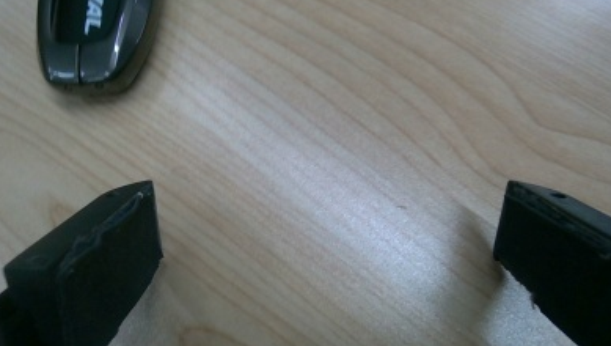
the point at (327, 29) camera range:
132mm
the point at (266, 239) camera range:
102mm
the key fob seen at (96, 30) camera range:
116mm
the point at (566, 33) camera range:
132mm
